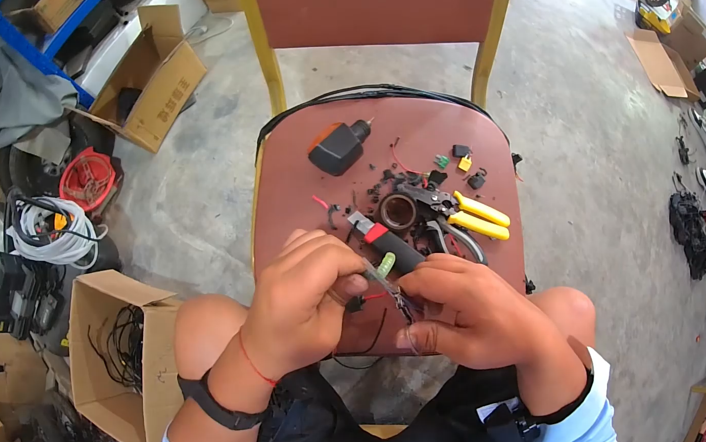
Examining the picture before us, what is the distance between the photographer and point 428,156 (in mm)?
434

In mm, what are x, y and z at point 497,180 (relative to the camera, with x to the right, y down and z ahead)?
(210, -59, 422)

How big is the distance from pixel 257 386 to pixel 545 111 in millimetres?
1158

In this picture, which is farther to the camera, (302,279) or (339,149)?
(339,149)

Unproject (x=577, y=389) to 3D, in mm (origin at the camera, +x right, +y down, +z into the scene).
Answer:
(209, 158, 206)

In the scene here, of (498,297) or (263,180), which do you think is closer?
(498,297)

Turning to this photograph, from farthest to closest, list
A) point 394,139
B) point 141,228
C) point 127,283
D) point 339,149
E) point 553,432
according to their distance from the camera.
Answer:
point 141,228 > point 127,283 > point 394,139 > point 339,149 > point 553,432

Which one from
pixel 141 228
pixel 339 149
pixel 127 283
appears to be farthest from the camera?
pixel 141 228

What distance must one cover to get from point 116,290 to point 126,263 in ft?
1.23

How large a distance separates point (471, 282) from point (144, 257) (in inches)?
41.82

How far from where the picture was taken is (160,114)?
2.971 ft

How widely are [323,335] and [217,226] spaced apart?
81.0 cm

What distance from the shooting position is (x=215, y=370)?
0.24 metres

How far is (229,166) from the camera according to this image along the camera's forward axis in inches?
37.09

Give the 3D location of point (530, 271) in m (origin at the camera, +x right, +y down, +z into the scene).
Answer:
(0.516, 0.149, 0.803)

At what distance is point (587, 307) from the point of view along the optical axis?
30.4cm

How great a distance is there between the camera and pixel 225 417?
23.1cm

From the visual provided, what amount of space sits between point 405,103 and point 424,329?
35.5cm

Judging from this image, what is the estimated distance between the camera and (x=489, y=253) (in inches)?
15.34

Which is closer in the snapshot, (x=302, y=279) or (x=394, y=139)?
(x=302, y=279)

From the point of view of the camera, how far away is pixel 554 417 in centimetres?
20.7

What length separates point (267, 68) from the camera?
0.46 m

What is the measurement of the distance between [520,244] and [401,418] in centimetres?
62.2
